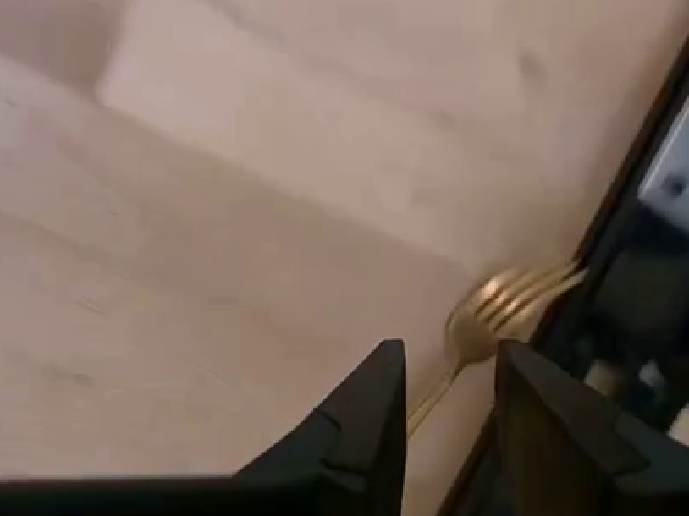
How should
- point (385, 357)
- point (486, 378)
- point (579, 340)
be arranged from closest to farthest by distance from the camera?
point (385, 357)
point (579, 340)
point (486, 378)

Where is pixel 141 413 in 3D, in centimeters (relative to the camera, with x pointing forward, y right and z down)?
(22.5, -7.9, 6.2)

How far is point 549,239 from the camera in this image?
22.8 cm

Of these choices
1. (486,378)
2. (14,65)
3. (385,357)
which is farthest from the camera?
(486,378)

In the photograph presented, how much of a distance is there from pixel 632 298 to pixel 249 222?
14.3cm

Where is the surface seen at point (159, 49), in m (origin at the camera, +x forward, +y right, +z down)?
(0.195, -0.061, -0.070)

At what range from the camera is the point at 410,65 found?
206 mm

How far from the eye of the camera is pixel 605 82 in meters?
0.215

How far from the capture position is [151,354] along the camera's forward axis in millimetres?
219

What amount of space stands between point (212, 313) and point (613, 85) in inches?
7.30

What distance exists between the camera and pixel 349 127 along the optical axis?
8.20 inches

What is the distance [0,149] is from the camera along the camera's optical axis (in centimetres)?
19.7

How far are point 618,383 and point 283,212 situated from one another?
0.154 metres

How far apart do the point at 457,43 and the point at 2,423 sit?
0.224 m

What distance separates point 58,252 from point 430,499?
188mm

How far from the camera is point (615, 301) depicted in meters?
0.204

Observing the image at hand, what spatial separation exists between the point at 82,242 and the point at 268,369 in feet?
0.272

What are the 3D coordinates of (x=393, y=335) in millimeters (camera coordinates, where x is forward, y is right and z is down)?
(230, 21, 33)

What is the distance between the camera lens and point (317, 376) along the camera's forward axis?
23.1 centimetres

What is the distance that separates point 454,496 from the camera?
0.249 metres

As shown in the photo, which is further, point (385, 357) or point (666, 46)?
point (666, 46)

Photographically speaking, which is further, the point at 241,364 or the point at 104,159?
the point at 241,364
